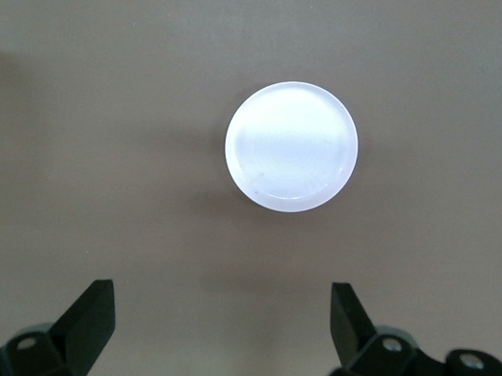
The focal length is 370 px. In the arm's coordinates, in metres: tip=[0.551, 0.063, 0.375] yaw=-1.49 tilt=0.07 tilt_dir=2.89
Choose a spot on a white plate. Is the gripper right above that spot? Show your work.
White plate: pixel (291, 145)
Where the gripper would land: (246, 150)
Gap right in the image ≈ 0.063 m
Gap up in the image ≈ 0.007 m
Image right, in the arm's axes = (cos(yaw), sin(yaw)) = (cos(-1.49), sin(-1.49)) = (0.081, -0.997)
Image up, in the arm's axes = (-sin(yaw), cos(yaw)) = (0.997, 0.081)
Move = gap right · image right + gap up · image up = 0.063 · (0.081, -0.997) + 0.007 · (0.997, 0.081) = (0.012, -0.062) m
Goal = tip + move = (0.551, 0.063) + (0.012, -0.062) = (0.563, 0.001) m
Distance to move = √(0.012² + (-0.062)²) = 0.063 m
Lined up (within 0.02 m)? 0.063 ≥ 0.02, so no
